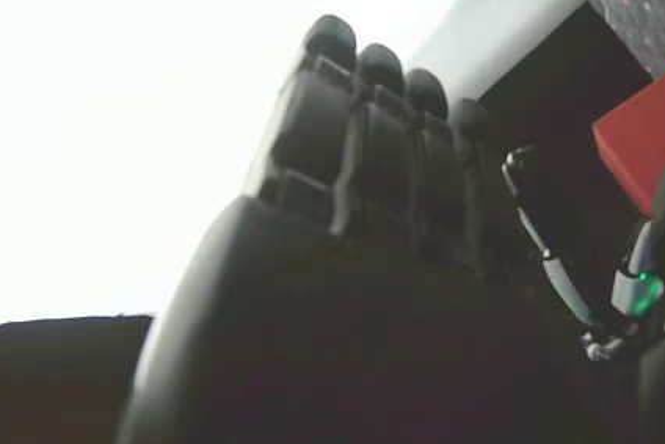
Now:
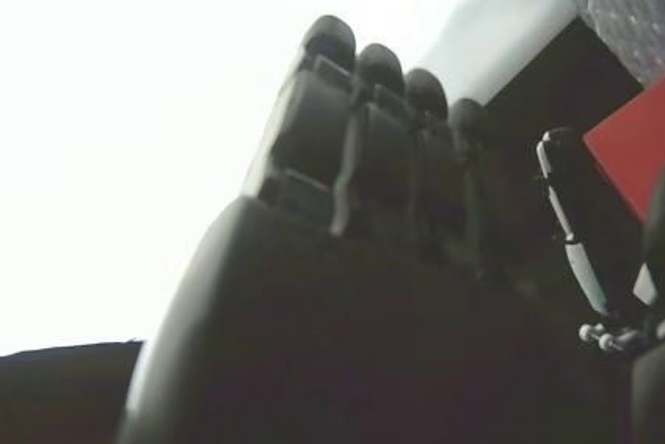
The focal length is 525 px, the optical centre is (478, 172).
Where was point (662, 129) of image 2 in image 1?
out of view
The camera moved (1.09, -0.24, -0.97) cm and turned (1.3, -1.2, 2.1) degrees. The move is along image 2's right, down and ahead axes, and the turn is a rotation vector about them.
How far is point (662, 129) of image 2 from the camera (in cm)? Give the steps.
Same point in image 1: out of view, so can't triangulate
Estimated depth ≈ 37.5 cm
